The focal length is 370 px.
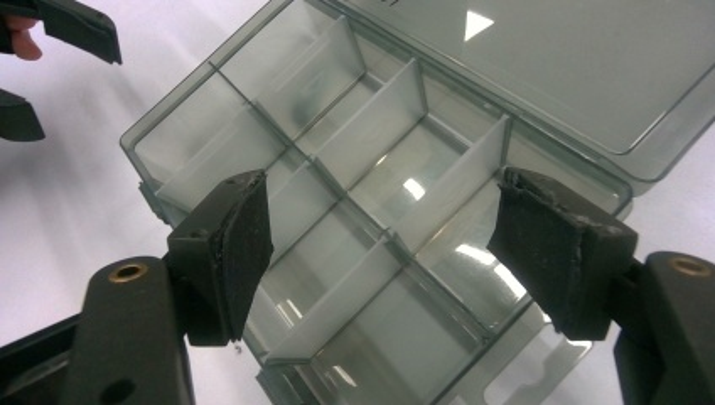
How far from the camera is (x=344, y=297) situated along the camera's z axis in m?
0.14

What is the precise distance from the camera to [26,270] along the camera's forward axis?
24.0cm

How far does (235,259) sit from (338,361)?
104 mm

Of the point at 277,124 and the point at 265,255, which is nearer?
the point at 265,255

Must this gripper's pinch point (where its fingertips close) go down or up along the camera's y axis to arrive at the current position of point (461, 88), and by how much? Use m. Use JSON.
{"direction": "up", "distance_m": 0.053}

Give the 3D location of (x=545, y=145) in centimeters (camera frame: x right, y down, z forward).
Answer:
(7.1, -2.1, 13.7)

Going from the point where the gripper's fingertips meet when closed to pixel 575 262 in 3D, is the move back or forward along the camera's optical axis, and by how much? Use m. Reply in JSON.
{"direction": "back", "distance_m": 0.041}

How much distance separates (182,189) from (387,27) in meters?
0.15

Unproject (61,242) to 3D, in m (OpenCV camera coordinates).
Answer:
(-0.195, 0.026, 0.240)

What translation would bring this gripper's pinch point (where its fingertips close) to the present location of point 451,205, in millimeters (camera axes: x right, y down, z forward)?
(32, -5, 46)

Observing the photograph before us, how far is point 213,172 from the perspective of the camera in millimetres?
187

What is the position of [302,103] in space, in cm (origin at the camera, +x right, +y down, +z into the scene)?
(-2.9, -5.3, 19.8)

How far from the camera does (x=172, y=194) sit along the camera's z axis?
178 millimetres

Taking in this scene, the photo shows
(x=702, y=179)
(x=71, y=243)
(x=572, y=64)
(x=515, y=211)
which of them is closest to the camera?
(x=515, y=211)

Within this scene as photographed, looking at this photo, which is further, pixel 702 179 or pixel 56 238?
pixel 56 238

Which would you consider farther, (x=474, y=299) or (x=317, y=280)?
(x=317, y=280)

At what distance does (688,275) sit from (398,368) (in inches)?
4.47

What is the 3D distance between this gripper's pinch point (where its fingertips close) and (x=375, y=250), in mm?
23

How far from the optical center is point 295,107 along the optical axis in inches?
7.72

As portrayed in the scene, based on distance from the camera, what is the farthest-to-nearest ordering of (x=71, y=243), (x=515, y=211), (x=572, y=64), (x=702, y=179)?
(x=71, y=243) → (x=572, y=64) → (x=702, y=179) → (x=515, y=211)

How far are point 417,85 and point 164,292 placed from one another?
5.57 inches

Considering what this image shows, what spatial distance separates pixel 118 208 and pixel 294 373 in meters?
0.17

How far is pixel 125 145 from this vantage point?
19.1cm

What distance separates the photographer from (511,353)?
0.11 m

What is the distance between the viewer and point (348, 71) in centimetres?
20.5

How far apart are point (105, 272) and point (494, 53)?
0.20 meters

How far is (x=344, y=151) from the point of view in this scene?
6.50 inches
